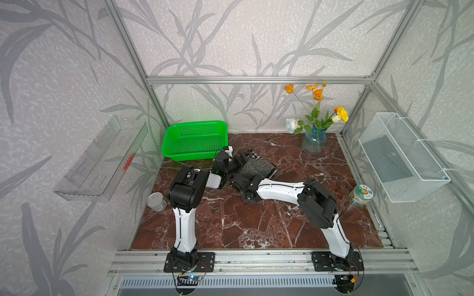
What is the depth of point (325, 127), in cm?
98.9
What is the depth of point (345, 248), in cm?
62.5
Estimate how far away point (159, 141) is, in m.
1.15
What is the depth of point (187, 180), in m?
0.62
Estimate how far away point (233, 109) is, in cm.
113.9
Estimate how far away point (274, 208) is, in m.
0.90
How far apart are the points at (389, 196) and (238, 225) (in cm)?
64.5
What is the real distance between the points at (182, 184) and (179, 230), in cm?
16.1
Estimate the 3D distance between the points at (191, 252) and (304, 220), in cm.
52.0
